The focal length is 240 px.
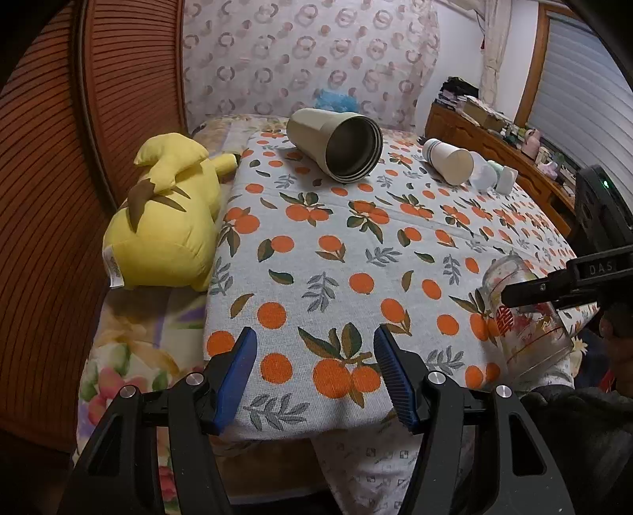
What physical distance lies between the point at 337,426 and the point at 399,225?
0.688 feet

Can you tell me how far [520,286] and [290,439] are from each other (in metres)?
0.199

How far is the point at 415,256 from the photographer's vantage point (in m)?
0.225

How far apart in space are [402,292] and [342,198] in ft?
0.443

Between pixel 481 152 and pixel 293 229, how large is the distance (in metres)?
1.953

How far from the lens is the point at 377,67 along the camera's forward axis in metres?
1.544

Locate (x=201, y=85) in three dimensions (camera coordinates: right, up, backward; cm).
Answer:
(-98.1, 157.2, -145.6)

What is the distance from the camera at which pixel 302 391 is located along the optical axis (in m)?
0.137

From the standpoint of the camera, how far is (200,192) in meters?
0.478

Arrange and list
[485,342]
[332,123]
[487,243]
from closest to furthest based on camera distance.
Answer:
[485,342], [332,123], [487,243]

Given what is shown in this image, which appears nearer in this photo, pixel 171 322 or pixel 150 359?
pixel 150 359

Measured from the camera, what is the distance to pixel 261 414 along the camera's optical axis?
0.124 meters

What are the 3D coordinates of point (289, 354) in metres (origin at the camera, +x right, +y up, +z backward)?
(-0.018, -0.055, -0.152)

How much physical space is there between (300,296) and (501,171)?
19.24 inches

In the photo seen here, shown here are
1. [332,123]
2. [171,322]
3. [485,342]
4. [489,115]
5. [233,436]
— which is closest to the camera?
[233,436]

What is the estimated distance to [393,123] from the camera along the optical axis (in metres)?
1.966

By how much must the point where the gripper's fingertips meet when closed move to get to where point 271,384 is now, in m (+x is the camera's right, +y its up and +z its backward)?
(-0.027, -0.037, -0.007)

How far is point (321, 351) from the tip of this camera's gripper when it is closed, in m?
0.033

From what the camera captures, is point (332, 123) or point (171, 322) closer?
point (332, 123)

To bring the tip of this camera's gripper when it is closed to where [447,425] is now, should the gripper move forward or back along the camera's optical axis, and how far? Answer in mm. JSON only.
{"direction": "back", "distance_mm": 79}

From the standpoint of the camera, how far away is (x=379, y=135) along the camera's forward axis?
0.883 feet

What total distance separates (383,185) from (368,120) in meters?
0.093

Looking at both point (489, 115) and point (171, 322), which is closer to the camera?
point (171, 322)

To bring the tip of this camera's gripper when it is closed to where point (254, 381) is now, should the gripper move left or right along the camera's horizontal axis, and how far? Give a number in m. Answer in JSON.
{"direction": "left", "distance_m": 0.038}

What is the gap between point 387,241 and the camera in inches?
9.22

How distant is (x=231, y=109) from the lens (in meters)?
1.700

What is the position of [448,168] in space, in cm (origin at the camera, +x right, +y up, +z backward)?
(21.7, 16.7, -33.2)
